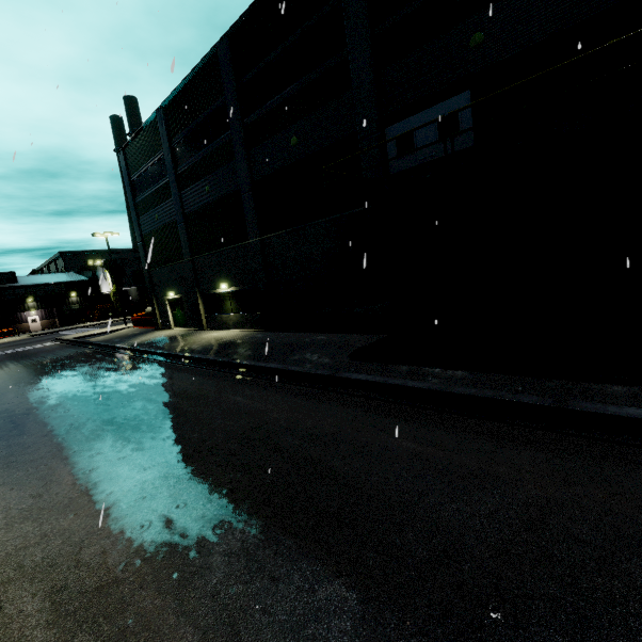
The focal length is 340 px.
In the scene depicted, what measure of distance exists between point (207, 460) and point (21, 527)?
2.56 m

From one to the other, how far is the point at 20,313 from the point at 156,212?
49.7 meters

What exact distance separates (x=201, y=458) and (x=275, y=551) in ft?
9.47

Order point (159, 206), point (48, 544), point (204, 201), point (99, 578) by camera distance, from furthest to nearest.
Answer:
point (159, 206), point (204, 201), point (48, 544), point (99, 578)

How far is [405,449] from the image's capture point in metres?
5.42

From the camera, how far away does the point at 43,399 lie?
39.4ft

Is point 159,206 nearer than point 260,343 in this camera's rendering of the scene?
No

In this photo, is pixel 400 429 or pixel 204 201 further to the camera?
pixel 204 201

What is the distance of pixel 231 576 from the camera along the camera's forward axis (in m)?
3.54

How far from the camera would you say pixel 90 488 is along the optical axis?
5666 mm

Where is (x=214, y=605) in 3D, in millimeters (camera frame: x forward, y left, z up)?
(3253, 1004, -2694)

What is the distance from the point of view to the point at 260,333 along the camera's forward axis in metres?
19.2

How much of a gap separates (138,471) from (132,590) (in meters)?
2.72

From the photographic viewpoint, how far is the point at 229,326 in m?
22.5

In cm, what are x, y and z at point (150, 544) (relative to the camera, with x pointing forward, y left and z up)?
(418, 207, -272)

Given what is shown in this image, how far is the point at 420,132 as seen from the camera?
1153cm

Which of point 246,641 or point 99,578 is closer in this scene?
point 246,641

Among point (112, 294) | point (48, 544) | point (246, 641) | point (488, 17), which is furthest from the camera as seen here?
point (112, 294)

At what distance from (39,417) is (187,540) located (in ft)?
28.6

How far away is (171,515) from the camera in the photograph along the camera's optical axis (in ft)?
15.3

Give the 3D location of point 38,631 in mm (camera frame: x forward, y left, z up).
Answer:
(3259, 2657, -2932)

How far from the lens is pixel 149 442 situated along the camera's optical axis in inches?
282

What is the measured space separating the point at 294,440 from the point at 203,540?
2.37m
